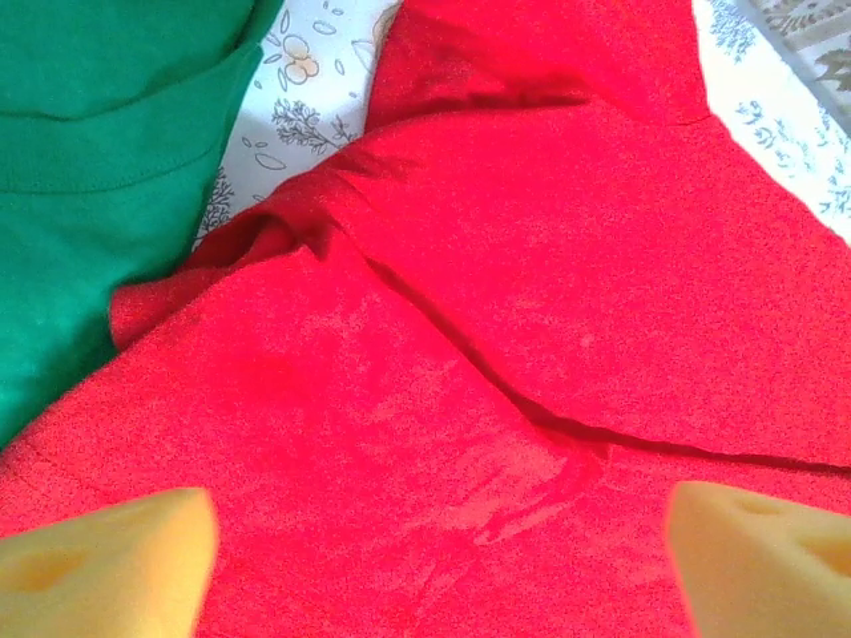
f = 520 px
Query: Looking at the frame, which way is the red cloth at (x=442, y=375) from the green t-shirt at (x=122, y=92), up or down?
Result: down
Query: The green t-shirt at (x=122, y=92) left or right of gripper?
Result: left
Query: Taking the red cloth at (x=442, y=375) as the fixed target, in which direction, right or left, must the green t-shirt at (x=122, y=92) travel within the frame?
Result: right
